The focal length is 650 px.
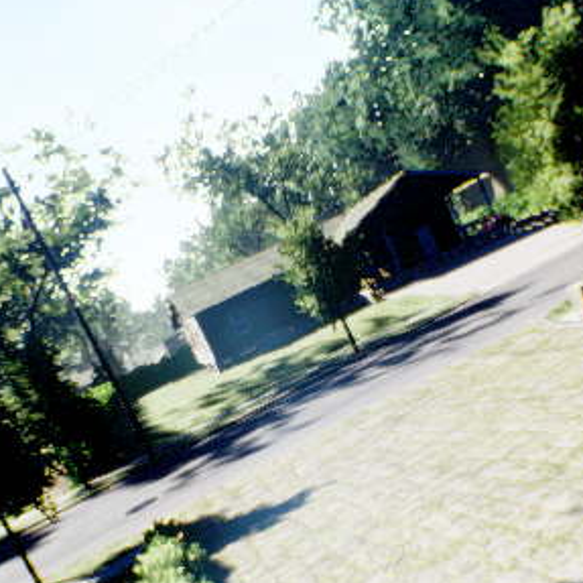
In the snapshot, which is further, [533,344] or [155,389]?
[155,389]

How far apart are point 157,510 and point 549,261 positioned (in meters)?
20.4

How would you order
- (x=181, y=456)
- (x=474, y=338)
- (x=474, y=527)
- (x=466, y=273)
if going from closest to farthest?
(x=474, y=527) → (x=474, y=338) → (x=181, y=456) → (x=466, y=273)

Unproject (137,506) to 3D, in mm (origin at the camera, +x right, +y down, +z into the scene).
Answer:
(-4402, 6152, 17749)

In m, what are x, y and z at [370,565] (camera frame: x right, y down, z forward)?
(0.82, 2.84, 6.37)

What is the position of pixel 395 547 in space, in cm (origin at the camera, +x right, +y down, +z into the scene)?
(110, 272, 656)

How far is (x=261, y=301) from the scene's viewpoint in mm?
44874

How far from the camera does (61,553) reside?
16380 millimetres

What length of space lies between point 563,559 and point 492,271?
30.6 meters

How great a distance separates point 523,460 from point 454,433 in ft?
10.1

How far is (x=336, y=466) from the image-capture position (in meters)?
12.7

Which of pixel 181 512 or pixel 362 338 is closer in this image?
pixel 181 512

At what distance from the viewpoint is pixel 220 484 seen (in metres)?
15.7

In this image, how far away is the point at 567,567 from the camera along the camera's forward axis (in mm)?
4489

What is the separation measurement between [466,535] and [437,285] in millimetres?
31676

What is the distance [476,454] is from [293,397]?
52.9 ft

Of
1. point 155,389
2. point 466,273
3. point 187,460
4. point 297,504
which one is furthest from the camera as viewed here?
point 155,389

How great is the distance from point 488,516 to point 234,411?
858 inches

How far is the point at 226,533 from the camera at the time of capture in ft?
37.3

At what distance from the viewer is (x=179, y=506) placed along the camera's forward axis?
608 inches

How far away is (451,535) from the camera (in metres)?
6.15

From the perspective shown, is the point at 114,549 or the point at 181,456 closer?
the point at 114,549

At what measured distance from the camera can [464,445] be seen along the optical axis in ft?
30.8
